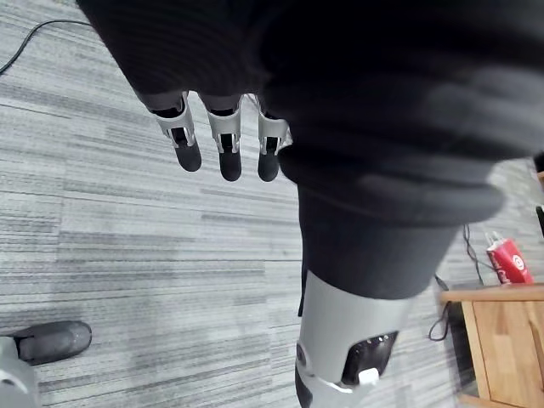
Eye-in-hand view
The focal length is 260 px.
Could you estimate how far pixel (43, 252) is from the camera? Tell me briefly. Pixel (43, 252) sits about 50 cm away.
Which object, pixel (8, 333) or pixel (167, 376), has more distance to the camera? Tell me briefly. Pixel (167, 376) is further away.
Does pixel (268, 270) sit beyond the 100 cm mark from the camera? No.
